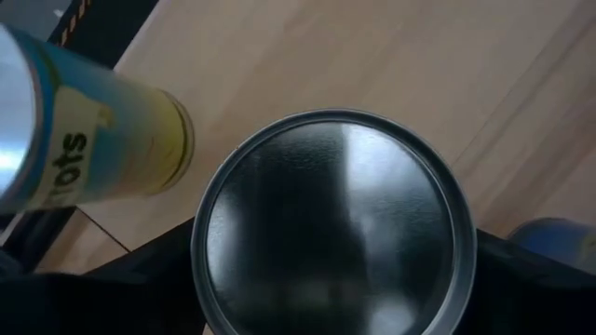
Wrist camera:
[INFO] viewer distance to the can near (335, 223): 0.07 m
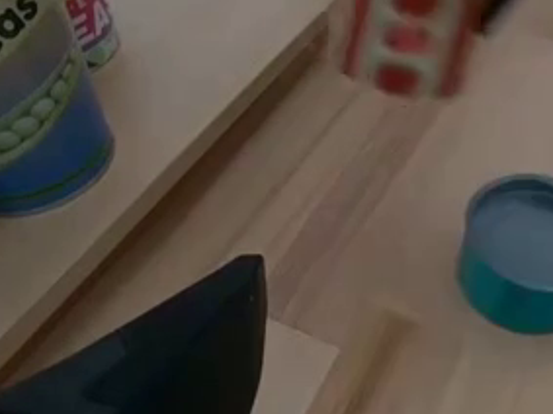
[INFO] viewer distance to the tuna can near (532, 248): 0.27 m
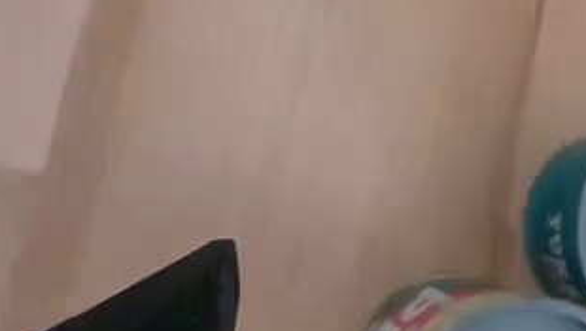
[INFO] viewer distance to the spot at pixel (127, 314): 0.08 m
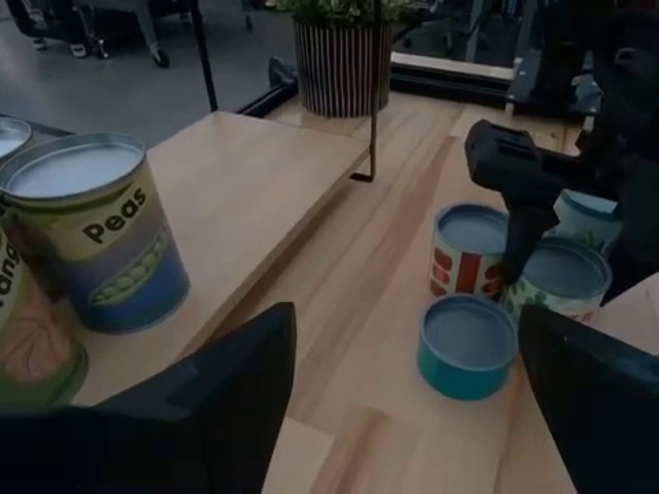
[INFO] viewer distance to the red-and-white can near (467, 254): 0.31 m
